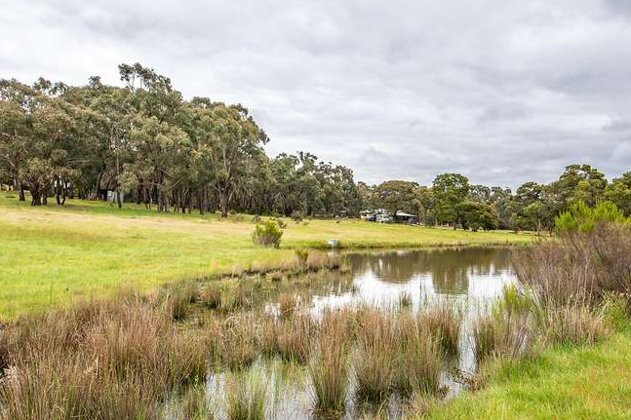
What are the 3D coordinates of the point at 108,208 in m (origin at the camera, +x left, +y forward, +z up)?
(24.16, 47.06, 0.23)

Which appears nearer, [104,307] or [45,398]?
[45,398]

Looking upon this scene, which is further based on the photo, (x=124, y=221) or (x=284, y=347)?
(x=124, y=221)

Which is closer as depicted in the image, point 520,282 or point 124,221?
point 520,282

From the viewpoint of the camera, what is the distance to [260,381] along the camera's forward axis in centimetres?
599

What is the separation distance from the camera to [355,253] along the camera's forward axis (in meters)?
30.8

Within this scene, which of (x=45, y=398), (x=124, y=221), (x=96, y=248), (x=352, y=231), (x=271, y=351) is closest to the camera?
(x=45, y=398)

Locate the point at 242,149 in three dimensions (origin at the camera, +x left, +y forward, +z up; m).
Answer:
(10.58, 58.44, 8.72)

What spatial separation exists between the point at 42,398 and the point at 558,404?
5581 mm

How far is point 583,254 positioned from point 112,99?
52530mm

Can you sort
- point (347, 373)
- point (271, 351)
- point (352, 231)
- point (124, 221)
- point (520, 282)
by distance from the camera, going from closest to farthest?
point (347, 373) < point (271, 351) < point (520, 282) < point (124, 221) < point (352, 231)

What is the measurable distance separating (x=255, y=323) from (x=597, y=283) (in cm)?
782

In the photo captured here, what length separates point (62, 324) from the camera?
686 cm

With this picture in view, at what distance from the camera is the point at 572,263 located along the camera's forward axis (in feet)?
35.5

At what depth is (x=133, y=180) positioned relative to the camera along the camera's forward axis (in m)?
45.5

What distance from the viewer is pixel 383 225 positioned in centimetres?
6897

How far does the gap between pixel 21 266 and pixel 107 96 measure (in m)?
43.4

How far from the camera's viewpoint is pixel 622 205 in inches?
1930

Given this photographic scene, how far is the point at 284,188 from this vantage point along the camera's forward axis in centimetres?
7879

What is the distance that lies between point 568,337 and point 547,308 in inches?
37.8

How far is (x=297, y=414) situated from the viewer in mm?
5629

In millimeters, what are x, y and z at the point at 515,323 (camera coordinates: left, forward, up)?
(-3454, 7142, -1957)

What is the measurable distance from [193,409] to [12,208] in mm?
39218
